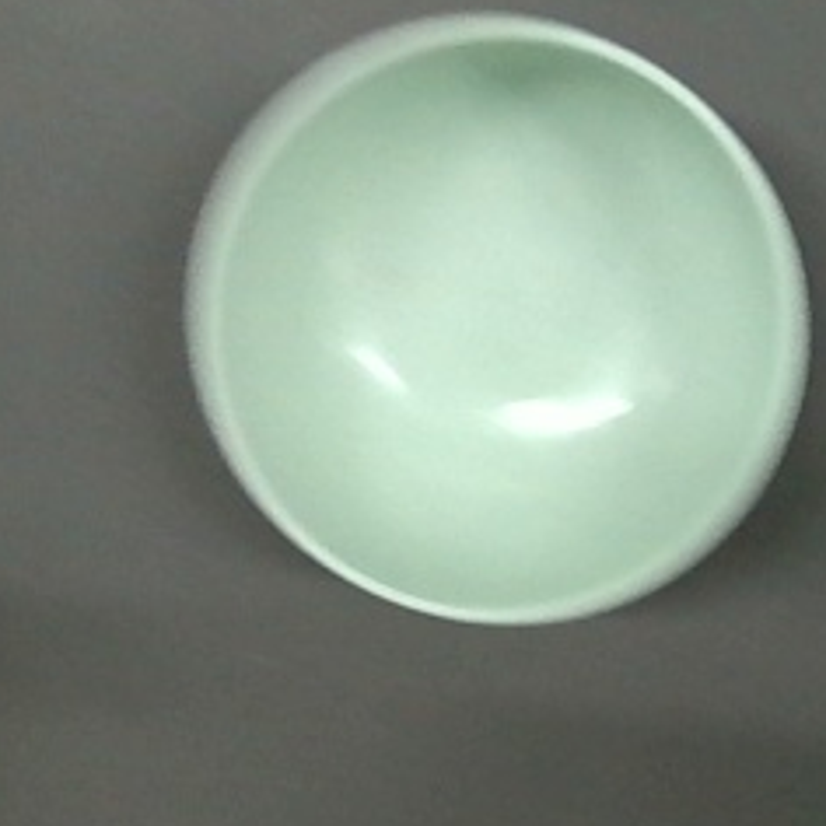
Confirm or deny: the round mint-green bowl at (498, 299) is wider than 20 centimeters. Return a boolean. false
